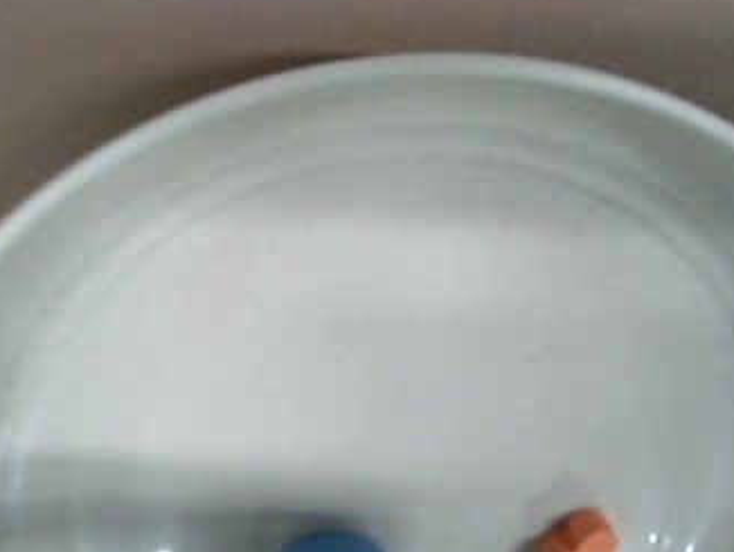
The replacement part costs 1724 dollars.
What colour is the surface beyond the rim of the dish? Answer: It is a dull brown.
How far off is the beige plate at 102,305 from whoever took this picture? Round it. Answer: 15 centimeters
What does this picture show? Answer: It shows a close view of a pale round dish with a couple of small coloured objects partly visible at the bottom edge.
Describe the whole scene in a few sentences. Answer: A pale, round dish with a raised rim fills most of the view, resting on a brownish surface. At the bottom edge, part of a blue object and a small orange object can be seen. The picture is somewhat blurry, and most of the dish's visible area is empty.
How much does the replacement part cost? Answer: 1724 dollars
